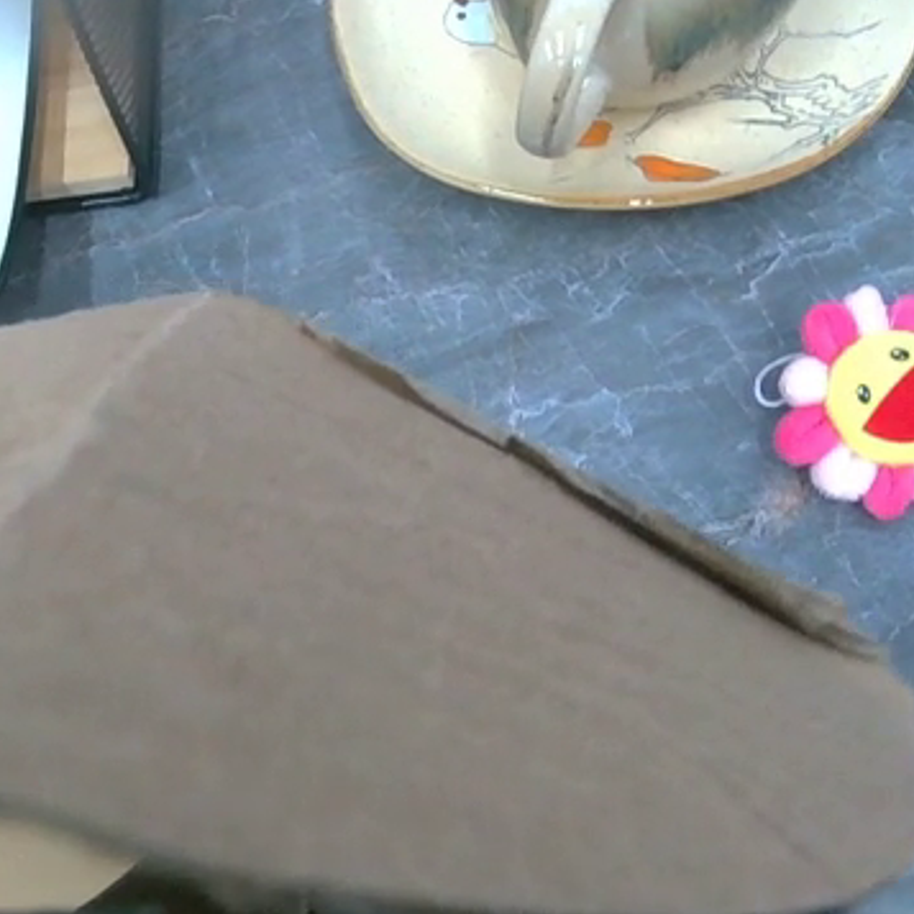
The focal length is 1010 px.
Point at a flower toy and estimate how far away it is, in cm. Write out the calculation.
Position in the image: (897, 398)
Endpoints: (876, 517), (912, 294)
Apparent size = sqrt((912 - 876)^2 + (517 - 294)^2) = 226 px
Physical size ≈ 6.8 cm
Distance = focal length * physical size / apparent size = 1010 * 6.8 / 226 = 30.4 cm
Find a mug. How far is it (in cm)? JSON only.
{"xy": [608, 42], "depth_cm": 27.2}
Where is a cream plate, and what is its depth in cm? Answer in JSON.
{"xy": [431, 67], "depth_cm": 35.2}
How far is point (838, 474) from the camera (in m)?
0.290
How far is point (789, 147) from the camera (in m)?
0.315
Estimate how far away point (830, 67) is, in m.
0.327
